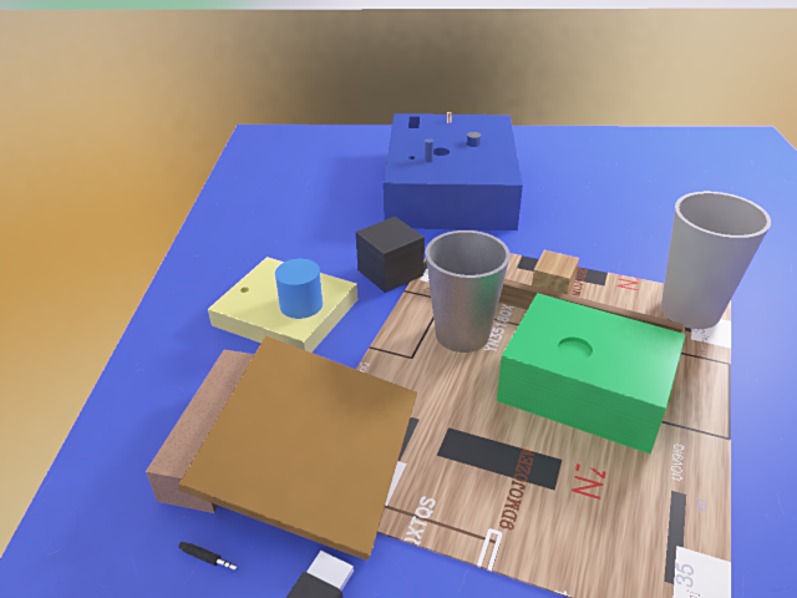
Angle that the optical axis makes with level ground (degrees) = 38 deg
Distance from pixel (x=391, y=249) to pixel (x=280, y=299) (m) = 0.11m
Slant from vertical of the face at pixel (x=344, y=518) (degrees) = 73 deg
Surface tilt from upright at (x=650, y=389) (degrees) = 90 deg
